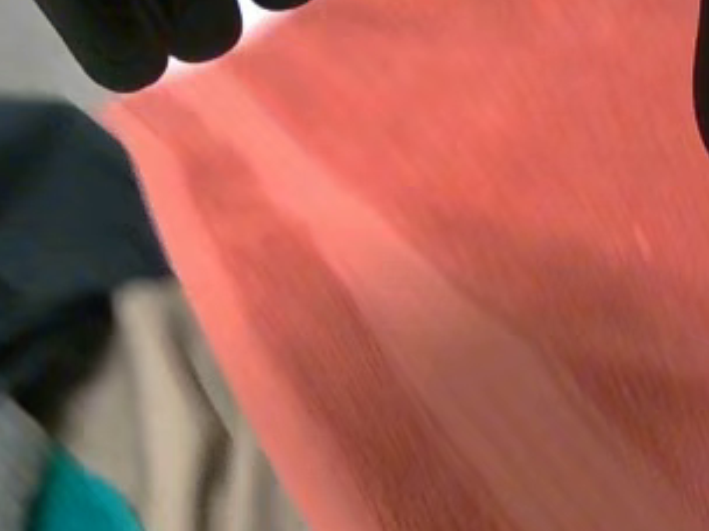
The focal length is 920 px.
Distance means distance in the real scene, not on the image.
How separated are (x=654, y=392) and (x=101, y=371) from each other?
175 millimetres

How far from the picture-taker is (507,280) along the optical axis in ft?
0.81

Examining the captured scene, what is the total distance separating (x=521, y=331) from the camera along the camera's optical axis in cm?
23.4

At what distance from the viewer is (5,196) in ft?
1.12

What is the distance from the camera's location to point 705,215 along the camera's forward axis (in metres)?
0.23

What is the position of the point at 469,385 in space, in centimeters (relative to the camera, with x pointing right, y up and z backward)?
(2.9, -2.9, -23.3)

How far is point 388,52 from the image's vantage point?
0.33 metres

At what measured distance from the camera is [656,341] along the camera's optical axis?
0.22m

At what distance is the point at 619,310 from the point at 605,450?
0.04 m

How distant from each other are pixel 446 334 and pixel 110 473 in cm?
10.6

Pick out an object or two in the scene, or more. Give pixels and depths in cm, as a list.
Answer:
- towel [616,362]: 21.8 cm

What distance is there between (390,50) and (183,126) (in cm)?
8.5

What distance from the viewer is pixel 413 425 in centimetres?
23.3

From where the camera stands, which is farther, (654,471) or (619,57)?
(619,57)

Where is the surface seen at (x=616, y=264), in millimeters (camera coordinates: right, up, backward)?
(67, 1, -231)

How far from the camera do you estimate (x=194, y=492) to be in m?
0.25

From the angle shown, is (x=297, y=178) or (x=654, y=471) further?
(x=297, y=178)
